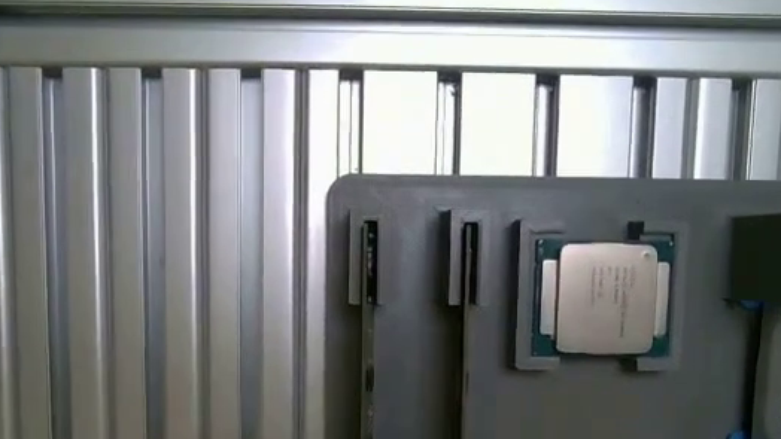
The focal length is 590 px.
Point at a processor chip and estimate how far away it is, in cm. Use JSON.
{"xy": [607, 307], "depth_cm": 22.1}
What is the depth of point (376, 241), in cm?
21.3
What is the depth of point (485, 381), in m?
0.237
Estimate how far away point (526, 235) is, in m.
0.221
